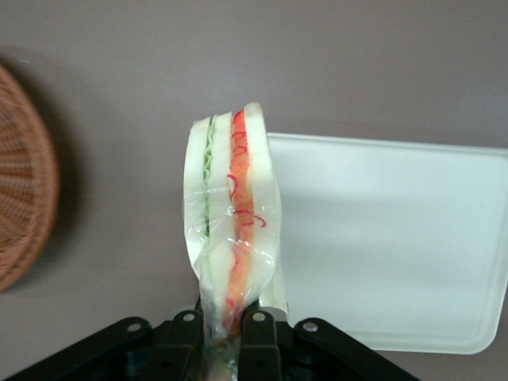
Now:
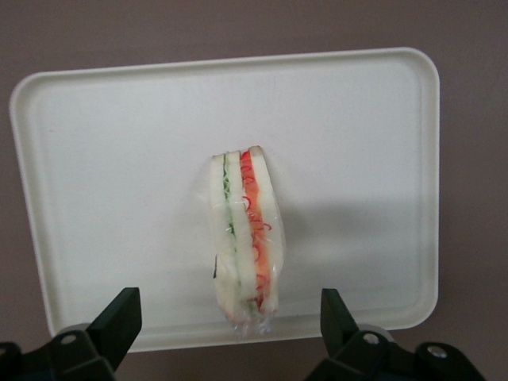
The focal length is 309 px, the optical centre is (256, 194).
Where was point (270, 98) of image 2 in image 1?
[400, 171]
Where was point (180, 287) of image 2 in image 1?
[303, 300]
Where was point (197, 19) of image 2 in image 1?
[358, 105]
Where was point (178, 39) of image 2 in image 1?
[341, 118]
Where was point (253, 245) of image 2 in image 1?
moved
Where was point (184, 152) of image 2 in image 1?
[328, 202]
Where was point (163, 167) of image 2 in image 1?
[310, 211]
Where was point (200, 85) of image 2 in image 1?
[350, 155]
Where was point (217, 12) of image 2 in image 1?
[374, 102]
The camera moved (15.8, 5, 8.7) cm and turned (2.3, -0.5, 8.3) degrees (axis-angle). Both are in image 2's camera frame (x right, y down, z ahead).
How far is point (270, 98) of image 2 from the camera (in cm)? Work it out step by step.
Same point in image 1: (400, 171)
Lens distortion: small
With the camera's turn undone = (400, 171) rotated by (-2.3, 0.5, -8.3) degrees = (399, 163)
Parallax in x = 399 - 270 = 129 px
Pixels from centre = 399 - 256 = 143 px
Depth = (focal length * move right - pixels from centre * move ahead) / parallax = (309 * 15.8 - 143 * 8.7) / 129 = (4882.2 - 1244.1) / 129 = 3638.1 / 129 = 28.2 cm
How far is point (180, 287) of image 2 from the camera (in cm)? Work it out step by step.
Same point in image 1: (303, 300)
Lens distortion: small
With the camera's turn undone = (303, 300) rotated by (-2.3, 0.5, -8.3) degrees = (322, 306)
Parallax in x = 322 - 180 = 142 px
Pixels from centre = 322 - 256 = 66 px
Depth = (focal length * move right - pixels from centre * move ahead) / parallax = (309 * 15.8 - 66 * 8.7) / 142 = (4882.2 - 574.2) / 142 = 4308 / 142 = 30.3 cm
